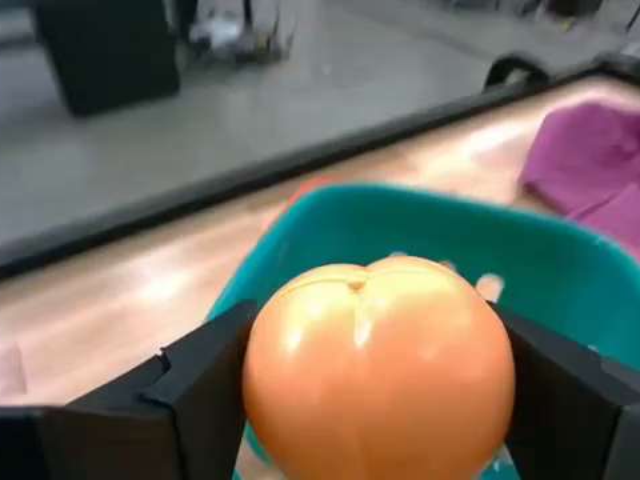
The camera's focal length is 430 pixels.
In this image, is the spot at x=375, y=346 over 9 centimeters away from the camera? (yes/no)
no

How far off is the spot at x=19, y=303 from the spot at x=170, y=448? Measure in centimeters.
I get 29.1 centimeters.

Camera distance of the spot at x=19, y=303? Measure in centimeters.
The depth is 28.9 centimeters.

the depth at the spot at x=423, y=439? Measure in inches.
Close to 2.7 inches.

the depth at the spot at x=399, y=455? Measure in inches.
Roughly 2.7 inches.

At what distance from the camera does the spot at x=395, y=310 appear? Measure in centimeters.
Somewhere near 7.6 centimeters.

